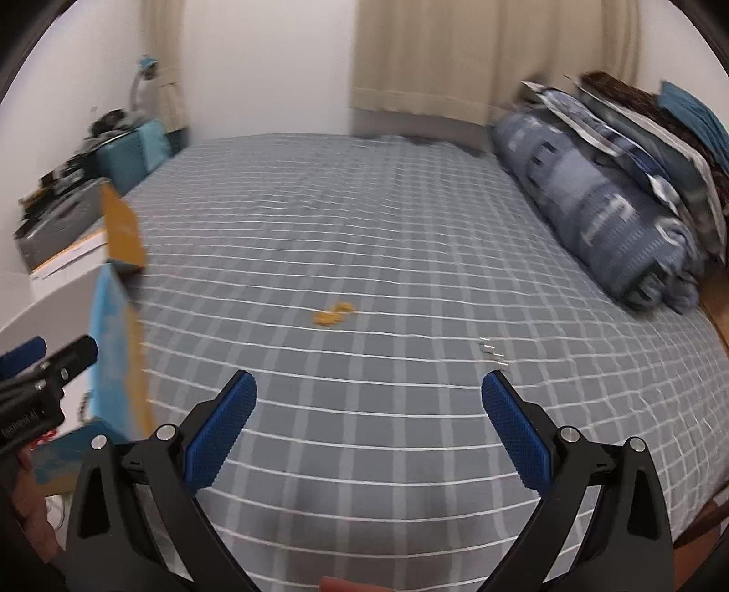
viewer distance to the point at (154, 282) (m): 0.40
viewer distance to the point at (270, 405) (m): 0.27
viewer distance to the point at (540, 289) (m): 0.44
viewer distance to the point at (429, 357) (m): 0.33
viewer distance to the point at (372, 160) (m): 0.88
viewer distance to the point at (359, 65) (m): 0.76
